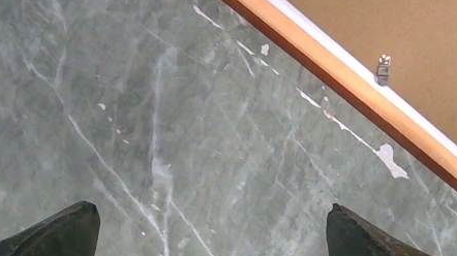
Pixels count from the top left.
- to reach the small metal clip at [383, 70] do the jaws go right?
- Yep
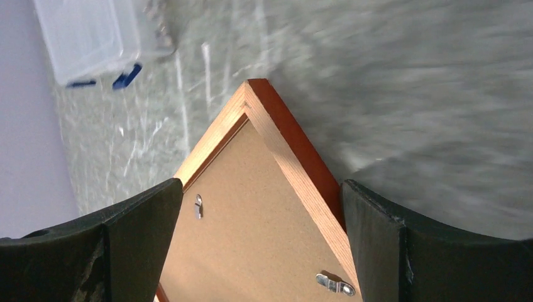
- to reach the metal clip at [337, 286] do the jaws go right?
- Yep
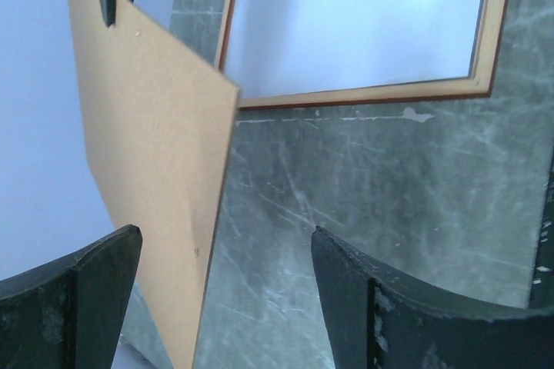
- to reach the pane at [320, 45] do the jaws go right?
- Yep
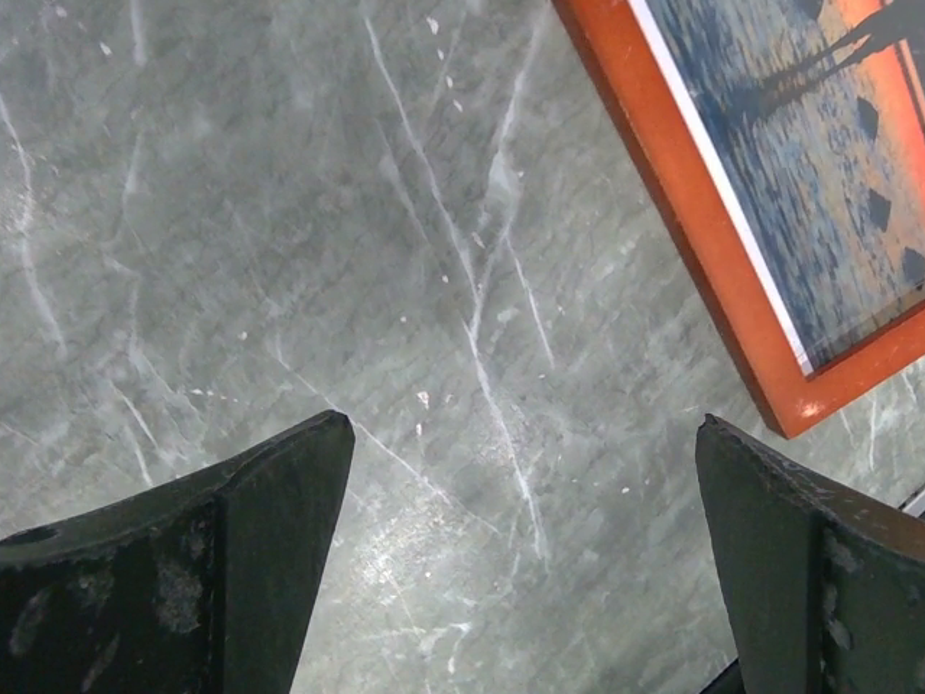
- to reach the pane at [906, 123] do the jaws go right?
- Yep
